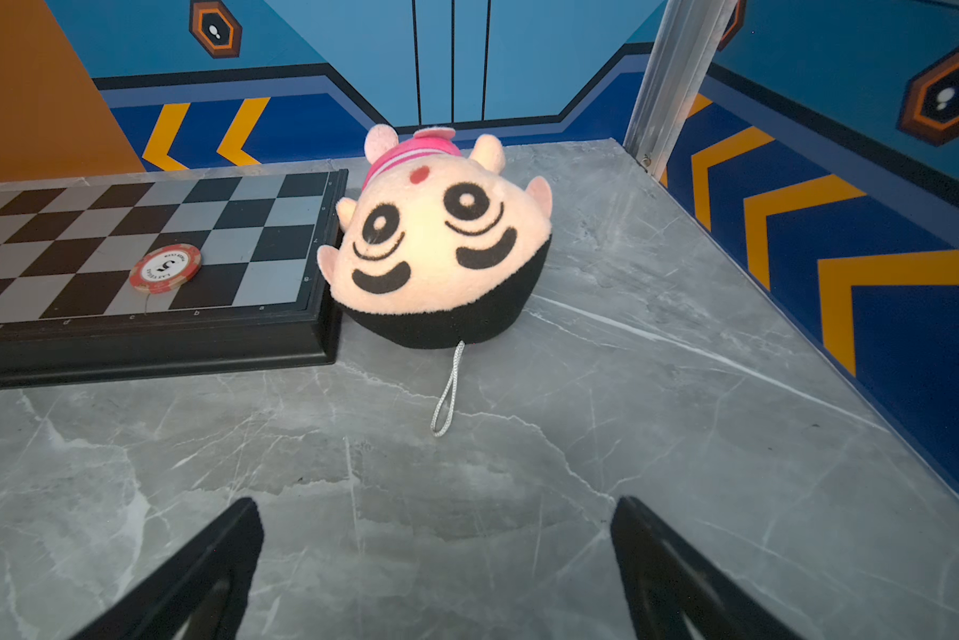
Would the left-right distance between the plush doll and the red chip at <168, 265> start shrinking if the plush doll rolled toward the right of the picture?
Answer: No
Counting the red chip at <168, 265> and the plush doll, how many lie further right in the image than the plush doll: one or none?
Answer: None
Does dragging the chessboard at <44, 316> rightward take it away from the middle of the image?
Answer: No
